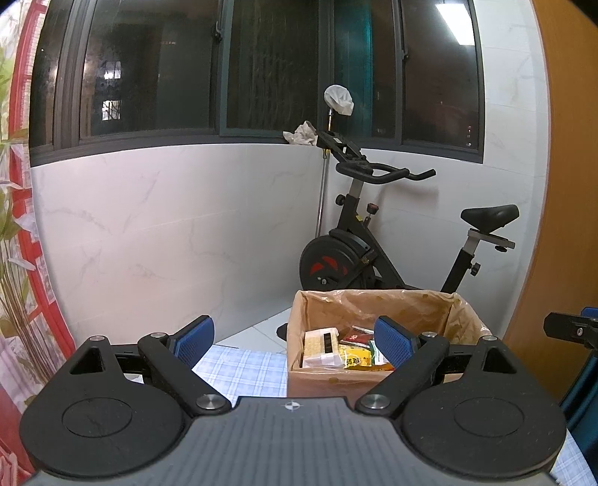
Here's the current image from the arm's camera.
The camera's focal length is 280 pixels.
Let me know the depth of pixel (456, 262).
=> The depth is 1.15 meters.
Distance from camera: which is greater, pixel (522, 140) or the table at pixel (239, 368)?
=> Pixel (522, 140) is farther.
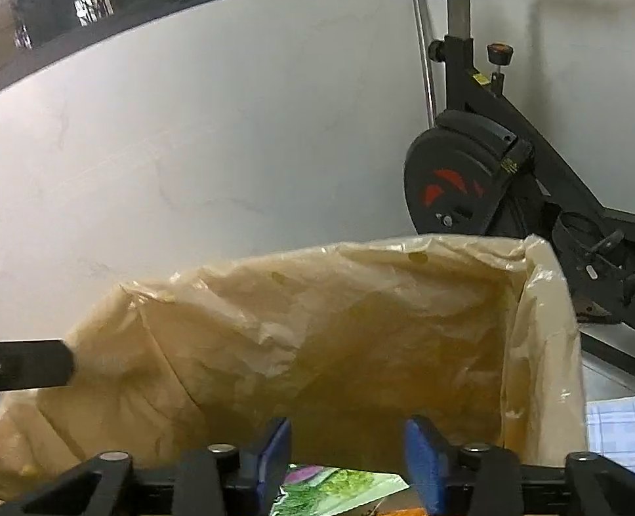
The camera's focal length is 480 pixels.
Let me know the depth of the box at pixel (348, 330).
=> The depth is 0.28 meters.
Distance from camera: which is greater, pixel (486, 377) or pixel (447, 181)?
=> Pixel (447, 181) is farther.
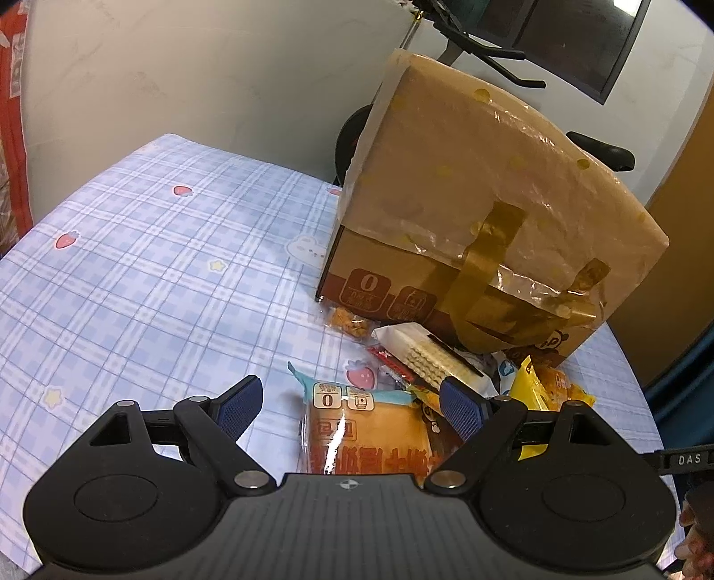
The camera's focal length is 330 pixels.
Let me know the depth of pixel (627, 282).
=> The depth is 0.24 meters.
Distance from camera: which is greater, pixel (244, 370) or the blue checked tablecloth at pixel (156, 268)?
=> The blue checked tablecloth at pixel (156, 268) is farther.
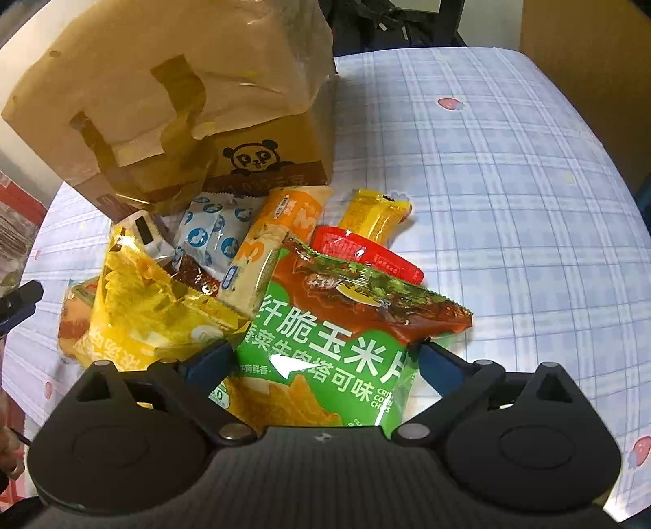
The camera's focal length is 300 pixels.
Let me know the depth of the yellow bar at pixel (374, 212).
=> The depth is 0.22 meters.
